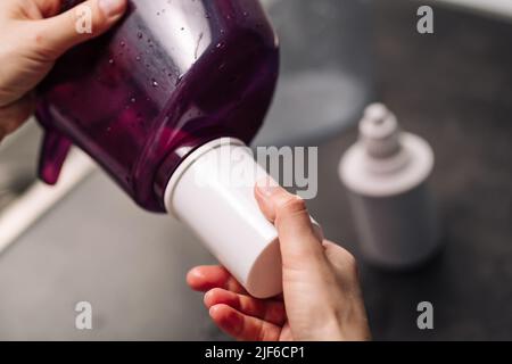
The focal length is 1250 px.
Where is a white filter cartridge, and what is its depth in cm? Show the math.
Location: (229, 213)
Endpoints: (197, 149), (271, 296)
Size in the image = √((271 - 197)² + (296 - 149)²) = 165 px
Real size ≈ 9.5 cm
Distance = focal length · real size / size in the image = 1250 · 9.5 / 165 = 72.0 cm
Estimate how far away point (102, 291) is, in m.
0.934
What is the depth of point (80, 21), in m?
0.760
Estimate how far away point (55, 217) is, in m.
1.015
